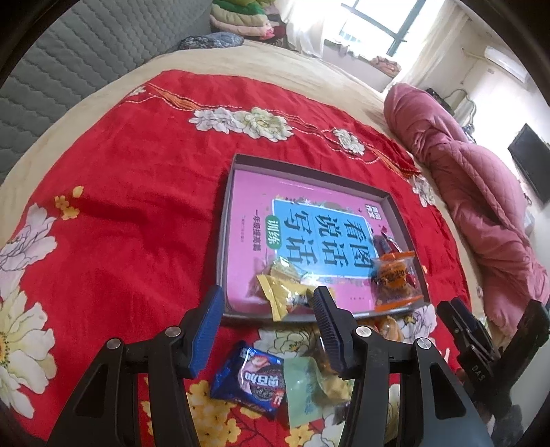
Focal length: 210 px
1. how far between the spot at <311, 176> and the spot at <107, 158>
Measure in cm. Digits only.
32.6
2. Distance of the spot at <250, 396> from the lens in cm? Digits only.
14.0
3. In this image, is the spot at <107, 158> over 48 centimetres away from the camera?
No.
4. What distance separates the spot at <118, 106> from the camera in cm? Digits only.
29.7
